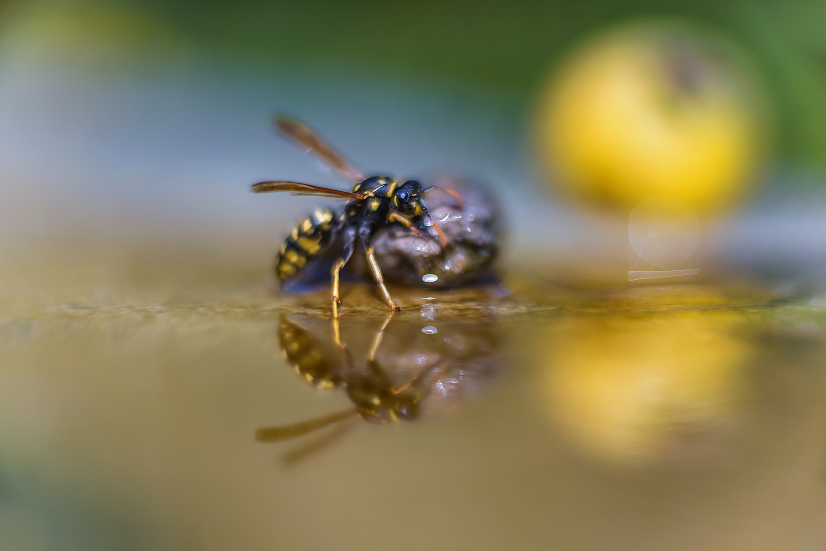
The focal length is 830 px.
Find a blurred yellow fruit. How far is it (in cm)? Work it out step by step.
Position in the image: (651, 120)
Edge pixels: (536, 121), (760, 120)
Span in pixels = √((760 - 536)² + (121 - 120)²) = 224 px
True span ≈ 2.8 cm
Distance = focal length × true span / span in pixels = 830 × 2.8 / 224 = 10.4 cm
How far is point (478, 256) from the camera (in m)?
0.052
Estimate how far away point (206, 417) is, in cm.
3.4
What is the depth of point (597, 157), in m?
0.103
